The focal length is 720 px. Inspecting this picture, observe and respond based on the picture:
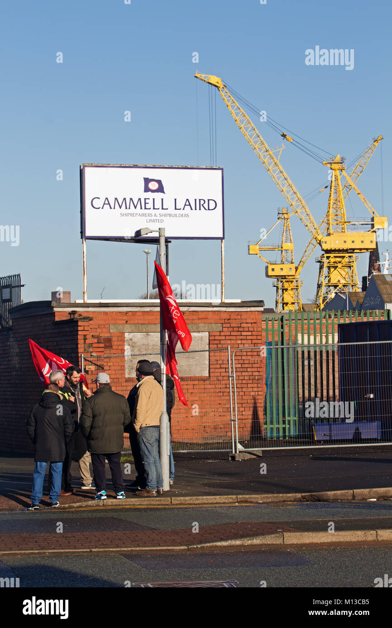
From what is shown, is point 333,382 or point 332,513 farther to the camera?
point 333,382

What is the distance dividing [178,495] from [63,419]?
6.28 ft

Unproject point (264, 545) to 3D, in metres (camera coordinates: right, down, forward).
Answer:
(0.69, 2.34, 7.23)

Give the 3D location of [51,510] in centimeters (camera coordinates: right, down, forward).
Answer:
(-189, 259, 940)

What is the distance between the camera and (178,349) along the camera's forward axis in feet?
53.1

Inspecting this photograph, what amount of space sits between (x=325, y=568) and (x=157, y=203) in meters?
12.1

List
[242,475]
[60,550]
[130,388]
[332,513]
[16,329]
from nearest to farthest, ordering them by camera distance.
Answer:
[60,550], [332,513], [242,475], [130,388], [16,329]

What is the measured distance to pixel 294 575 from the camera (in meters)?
6.05

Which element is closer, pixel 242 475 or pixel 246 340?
pixel 242 475

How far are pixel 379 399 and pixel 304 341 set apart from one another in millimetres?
2616

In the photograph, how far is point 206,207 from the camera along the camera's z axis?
1748 centimetres

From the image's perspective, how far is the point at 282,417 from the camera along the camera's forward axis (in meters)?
16.5

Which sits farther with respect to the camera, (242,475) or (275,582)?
(242,475)

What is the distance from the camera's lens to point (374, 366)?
606 inches

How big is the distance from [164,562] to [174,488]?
3920 mm

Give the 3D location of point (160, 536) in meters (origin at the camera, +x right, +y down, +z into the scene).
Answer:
(-0.38, 2.36, 7.55)

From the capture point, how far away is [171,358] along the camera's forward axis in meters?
10.7

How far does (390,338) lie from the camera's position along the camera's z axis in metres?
15.4

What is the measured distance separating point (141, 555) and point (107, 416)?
122 inches

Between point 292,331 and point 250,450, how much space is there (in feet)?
13.4

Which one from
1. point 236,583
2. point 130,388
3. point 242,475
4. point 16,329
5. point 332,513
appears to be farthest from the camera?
point 16,329

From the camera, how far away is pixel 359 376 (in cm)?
1558

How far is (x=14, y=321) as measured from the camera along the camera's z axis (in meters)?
19.1
